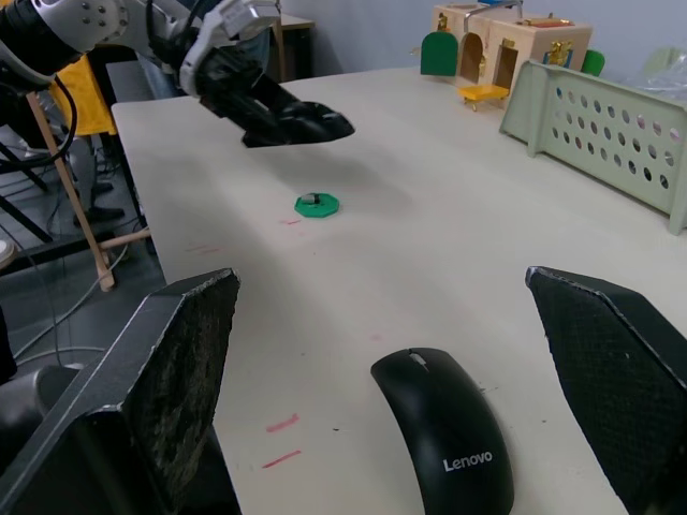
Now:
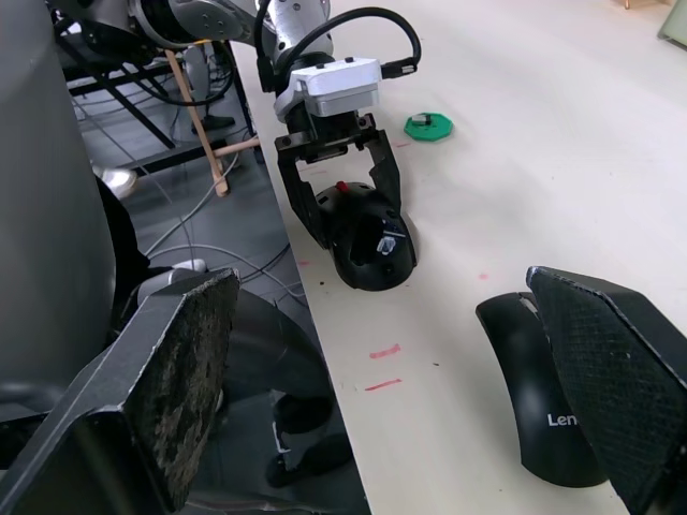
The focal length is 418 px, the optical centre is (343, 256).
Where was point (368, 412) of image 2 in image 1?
[267, 492]
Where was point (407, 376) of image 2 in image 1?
[306, 445]
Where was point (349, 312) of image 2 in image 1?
[243, 387]
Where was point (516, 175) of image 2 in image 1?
[397, 244]
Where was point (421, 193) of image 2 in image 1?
[311, 265]
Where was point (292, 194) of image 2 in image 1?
moved
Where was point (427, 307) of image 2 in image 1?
[323, 372]
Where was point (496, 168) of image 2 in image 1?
[379, 239]
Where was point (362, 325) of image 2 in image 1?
[257, 398]
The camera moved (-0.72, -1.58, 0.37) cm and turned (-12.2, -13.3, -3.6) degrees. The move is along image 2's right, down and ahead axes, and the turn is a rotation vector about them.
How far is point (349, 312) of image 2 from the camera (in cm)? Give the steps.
Match in image 1: (243, 387)
Lens distortion: small
Without the rotation = (243, 387) rotated by (12.2, 13.3, 3.6) degrees = (339, 288)
Disparity in y = 288 − 312 = -24 px
Pixels from centre = 288 − 256 = 32 px
Depth = (focal length × move down − pixels from centre × move ahead) / disparity = (418 × (-1.58) − 32 × 0.37) / (-24) = (-660.44 − 11.84) / (-24) = -672.28 / (-24) = 28.0 cm
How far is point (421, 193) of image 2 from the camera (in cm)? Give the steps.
Match in image 1: (311, 265)
Lens distortion: small
Without the rotation = (311, 265) rotated by (12.2, 13.3, 3.6) degrees = (412, 175)
Disparity in y = 175 − 193 = -18 px
Pixels from centre = 175 − 256 = -81 px
Depth = (focal length × move down − pixels from centre × move ahead) / disparity = (418 × (-1.58) − (-81) × 0.37) / (-18) = (-660.44 − (-29.97)) / (-18) = -630.47 / (-18) = 35.0 cm
